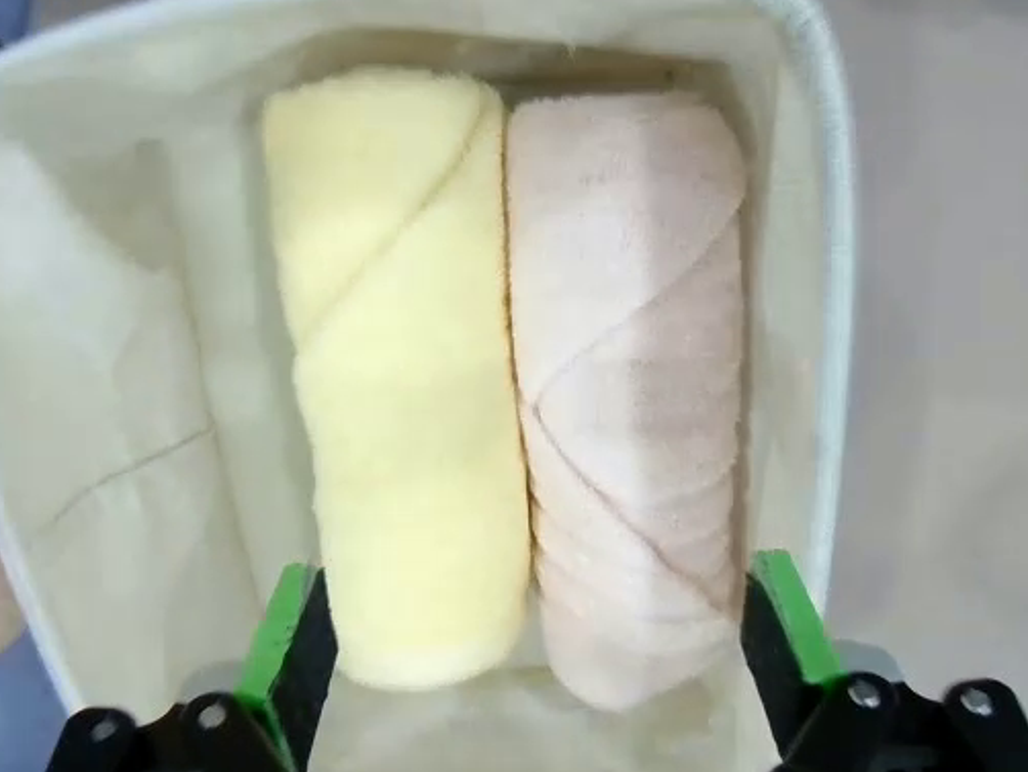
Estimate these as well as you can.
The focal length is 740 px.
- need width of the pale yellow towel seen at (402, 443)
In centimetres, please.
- Something like 7.1 cm.
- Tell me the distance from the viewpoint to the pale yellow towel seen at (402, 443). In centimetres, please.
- The depth is 22.9 cm.
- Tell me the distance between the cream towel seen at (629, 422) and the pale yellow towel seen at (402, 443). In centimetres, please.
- Around 7.1 cm.
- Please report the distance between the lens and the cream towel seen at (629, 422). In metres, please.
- Roughly 0.226 m.
